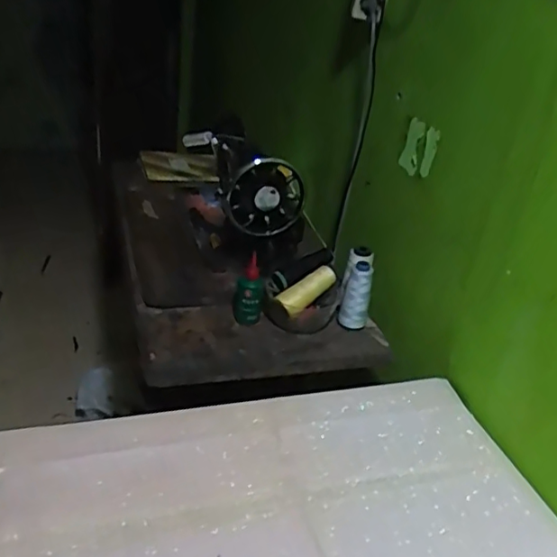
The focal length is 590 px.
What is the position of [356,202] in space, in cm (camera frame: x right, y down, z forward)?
(13.8, -13.5, 104.8)

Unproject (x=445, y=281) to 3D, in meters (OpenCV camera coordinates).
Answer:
(0.243, 0.005, 0.862)

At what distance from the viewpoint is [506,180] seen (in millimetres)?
718

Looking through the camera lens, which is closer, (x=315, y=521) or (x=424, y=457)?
(x=315, y=521)

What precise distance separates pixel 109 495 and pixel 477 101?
0.650 meters

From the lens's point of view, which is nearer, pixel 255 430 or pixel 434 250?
pixel 255 430

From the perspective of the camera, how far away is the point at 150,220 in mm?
1150

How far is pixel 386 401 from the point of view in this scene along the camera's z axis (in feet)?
2.612

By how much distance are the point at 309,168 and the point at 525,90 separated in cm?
60.9

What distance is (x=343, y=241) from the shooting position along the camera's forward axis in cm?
109.5

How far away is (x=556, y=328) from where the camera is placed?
672 mm

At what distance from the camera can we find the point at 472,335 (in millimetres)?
805

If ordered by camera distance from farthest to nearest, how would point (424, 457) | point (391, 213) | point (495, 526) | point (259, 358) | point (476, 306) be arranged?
point (391, 213), point (259, 358), point (476, 306), point (424, 457), point (495, 526)

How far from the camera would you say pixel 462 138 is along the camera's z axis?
811 millimetres

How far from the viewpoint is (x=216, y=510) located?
631mm

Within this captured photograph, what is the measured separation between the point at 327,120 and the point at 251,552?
84.6cm

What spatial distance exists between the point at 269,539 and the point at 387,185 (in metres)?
0.603

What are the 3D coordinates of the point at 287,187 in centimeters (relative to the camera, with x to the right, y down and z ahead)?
(1.4, -14.4, 94.1)

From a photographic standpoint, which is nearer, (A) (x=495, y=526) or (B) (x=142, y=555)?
(B) (x=142, y=555)

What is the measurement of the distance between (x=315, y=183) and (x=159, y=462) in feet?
2.409

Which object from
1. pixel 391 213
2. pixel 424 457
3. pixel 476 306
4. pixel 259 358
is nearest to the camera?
pixel 424 457

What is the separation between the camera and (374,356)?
915mm

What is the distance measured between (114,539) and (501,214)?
0.575 m
